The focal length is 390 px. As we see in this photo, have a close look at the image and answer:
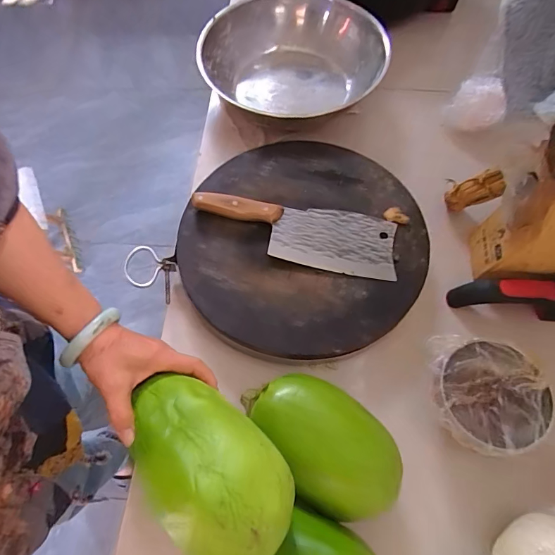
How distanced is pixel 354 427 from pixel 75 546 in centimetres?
100.0

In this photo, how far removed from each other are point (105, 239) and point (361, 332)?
116.2cm

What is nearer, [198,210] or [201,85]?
[198,210]

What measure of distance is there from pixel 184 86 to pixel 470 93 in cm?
136.9

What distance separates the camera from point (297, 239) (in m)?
0.534

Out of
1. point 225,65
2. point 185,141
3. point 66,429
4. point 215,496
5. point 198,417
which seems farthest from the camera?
point 185,141

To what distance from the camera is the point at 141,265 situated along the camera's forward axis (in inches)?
52.16

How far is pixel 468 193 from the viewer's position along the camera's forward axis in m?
0.569

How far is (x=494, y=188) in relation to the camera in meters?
0.538

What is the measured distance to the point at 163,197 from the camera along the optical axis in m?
1.451

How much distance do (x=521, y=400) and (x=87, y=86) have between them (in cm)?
199.2

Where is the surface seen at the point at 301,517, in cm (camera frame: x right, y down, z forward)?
(2.2, 22.8, 37.2)

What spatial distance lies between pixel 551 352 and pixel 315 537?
1.294ft

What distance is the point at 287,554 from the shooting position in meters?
0.346

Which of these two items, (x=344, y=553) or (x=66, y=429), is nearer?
(x=344, y=553)

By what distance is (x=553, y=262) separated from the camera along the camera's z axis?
19.56 inches

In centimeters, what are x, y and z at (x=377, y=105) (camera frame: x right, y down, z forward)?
(18.1, -31.4, 74.5)

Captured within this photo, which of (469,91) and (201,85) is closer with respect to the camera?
(469,91)

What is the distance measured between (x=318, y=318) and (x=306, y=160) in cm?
25.4

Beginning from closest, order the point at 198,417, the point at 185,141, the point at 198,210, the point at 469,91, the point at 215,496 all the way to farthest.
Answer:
1. the point at 215,496
2. the point at 198,417
3. the point at 198,210
4. the point at 469,91
5. the point at 185,141

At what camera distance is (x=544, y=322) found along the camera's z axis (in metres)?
0.542

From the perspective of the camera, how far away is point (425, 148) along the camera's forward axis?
709 mm

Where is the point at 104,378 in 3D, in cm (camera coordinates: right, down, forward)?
(-16.5, 9.7, 36.5)
